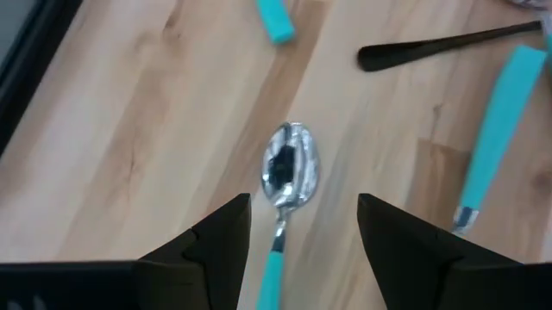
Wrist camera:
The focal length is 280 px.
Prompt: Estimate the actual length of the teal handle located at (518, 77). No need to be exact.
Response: 112 mm

